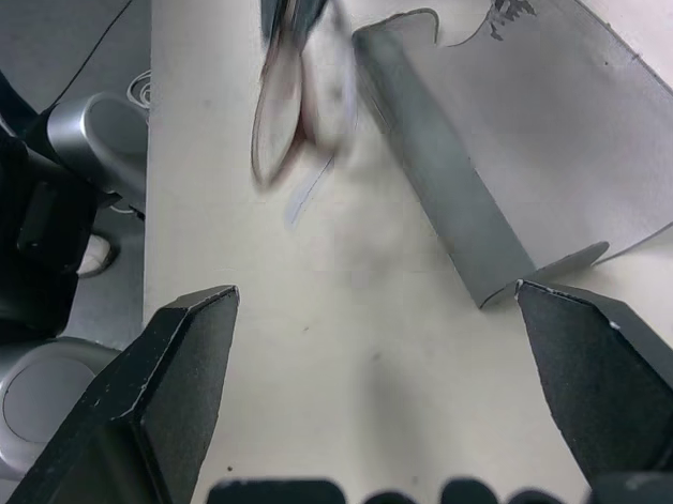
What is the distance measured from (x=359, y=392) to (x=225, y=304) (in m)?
0.081

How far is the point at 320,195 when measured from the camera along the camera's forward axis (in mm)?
198

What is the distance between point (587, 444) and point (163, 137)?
0.220m

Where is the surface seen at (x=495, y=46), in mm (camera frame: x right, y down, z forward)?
(90, -116, 237)

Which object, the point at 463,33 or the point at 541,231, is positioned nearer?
the point at 541,231

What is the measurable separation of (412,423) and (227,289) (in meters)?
0.092

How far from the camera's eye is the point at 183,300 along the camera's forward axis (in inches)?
3.47

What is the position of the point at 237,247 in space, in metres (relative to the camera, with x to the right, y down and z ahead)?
(-0.044, -0.002, 0.187)

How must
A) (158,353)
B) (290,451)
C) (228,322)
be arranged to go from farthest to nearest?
(290,451) → (228,322) → (158,353)

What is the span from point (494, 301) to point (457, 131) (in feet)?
0.264

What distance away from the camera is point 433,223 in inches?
7.20

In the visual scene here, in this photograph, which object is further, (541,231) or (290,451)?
(541,231)

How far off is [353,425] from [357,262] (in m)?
0.066

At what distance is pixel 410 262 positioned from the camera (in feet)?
0.594

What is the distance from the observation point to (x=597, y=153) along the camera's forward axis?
204mm

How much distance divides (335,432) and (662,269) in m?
0.152

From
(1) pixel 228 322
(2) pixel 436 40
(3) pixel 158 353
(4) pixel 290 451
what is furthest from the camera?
(2) pixel 436 40

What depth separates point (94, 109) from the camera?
305 millimetres

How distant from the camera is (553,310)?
0.089 m

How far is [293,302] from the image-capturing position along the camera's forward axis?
6.86 inches

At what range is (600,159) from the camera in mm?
202

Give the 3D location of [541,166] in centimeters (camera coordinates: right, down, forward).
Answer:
(9.8, -4.1, 20.2)
